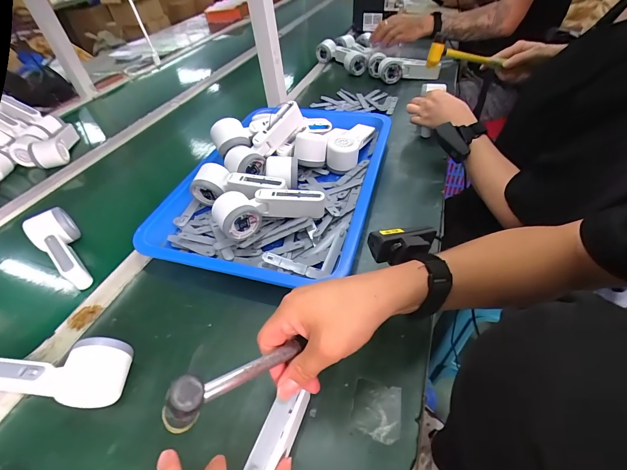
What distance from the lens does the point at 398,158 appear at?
2.032 feet

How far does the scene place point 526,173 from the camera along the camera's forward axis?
1.508 ft

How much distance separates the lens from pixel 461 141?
527 mm

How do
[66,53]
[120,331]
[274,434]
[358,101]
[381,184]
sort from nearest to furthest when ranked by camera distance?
[274,434], [120,331], [381,184], [358,101], [66,53]

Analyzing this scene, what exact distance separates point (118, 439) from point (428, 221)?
472 millimetres

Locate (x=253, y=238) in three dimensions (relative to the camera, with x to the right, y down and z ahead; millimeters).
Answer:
(-90, 5, 466)

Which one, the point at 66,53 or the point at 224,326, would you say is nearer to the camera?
the point at 224,326

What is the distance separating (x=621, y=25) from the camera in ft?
1.34

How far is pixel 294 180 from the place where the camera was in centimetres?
56.8

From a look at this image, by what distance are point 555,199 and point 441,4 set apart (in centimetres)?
142.6

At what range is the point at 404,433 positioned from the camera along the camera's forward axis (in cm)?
29.1

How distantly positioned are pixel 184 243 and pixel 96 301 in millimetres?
135

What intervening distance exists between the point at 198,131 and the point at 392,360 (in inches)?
48.58

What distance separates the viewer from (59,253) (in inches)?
17.52

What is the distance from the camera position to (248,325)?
1.267ft

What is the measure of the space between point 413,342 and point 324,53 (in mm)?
1022

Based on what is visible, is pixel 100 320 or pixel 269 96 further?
pixel 269 96

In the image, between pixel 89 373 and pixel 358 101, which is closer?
pixel 89 373

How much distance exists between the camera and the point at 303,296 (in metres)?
0.27

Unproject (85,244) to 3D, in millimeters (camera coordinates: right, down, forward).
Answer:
(-411, 18, 561)

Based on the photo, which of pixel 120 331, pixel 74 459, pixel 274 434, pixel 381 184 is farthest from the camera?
pixel 381 184

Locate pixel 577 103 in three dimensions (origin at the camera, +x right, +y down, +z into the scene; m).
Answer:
(0.337, -0.168, 0.399)

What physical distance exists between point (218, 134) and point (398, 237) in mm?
376
